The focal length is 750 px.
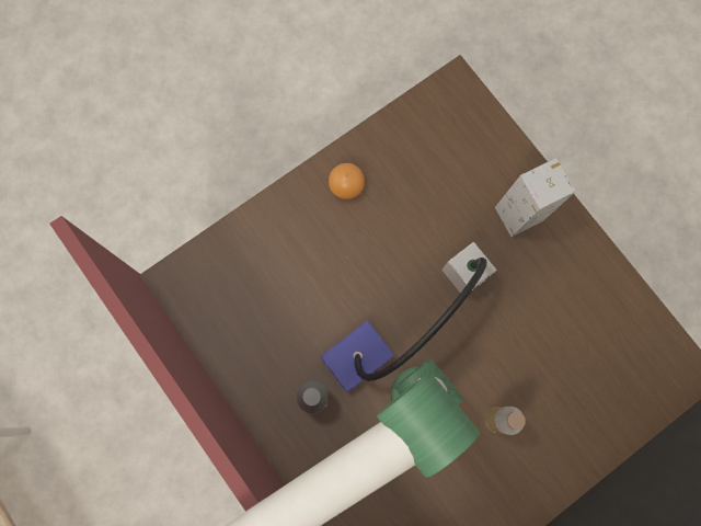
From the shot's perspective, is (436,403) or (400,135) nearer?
(436,403)

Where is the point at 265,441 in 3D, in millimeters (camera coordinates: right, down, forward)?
(-159, 334, 1400)

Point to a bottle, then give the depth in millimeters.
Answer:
(505, 420), 1295 millimeters

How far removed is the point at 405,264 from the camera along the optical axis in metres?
1.474

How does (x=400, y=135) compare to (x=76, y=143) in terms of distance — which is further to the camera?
(x=76, y=143)

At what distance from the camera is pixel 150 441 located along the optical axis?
217.4cm

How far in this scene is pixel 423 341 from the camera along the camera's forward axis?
1.269m

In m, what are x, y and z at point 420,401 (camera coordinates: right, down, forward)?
(0.076, 0.151, 0.814)

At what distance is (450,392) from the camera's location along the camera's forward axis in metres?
1.234

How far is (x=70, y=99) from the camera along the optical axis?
2.375 m

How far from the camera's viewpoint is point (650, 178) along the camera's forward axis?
2376 millimetres

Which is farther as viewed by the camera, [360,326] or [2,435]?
[2,435]

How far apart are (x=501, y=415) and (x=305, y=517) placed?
1.810 feet

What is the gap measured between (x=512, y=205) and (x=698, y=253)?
1.215 metres

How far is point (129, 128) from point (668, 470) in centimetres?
183.6

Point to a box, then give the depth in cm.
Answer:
[535,196], 129.1 cm

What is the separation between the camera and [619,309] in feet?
4.817

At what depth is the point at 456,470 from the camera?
139.9 centimetres

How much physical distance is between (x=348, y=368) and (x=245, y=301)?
0.793 feet
